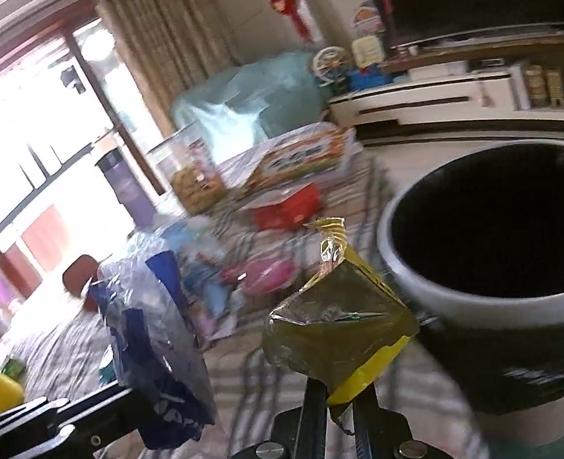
Estimate the distance that separates the spot at <85, 167> and the spot at <392, 389>.
(1) 7.916 m
(2) 4.156 m
-> 2
Estimate the distance that separates the spot at <425, 165> and the spot at <225, 329>.
(1) 0.470 m
(2) 0.835 m
(3) 1.482 m
-> 3
Estimate the distance that separates the spot at <365, 201> and the spot at <226, 151>.
(1) 2.100 m
(2) 3.209 m
(3) 1.374 m
(4) 0.899 m
-> 1
Estimate depth: the spot at <425, 165>.
(1) 0.898 m
(2) 1.531 m
-> 2
Under 0.2 m from the camera, the spot at <225, 329>?
(1) Yes
(2) No
-> 2
Tell me the distance from the viewpoint to the spot at <288, 321>.
(1) 0.105 m
(2) 0.176 m
(3) 0.038 m
(4) 0.063 m
-> 1
the depth at the spot at <365, 201>?
(1) 0.197 m
(2) 0.341 m
-> 2
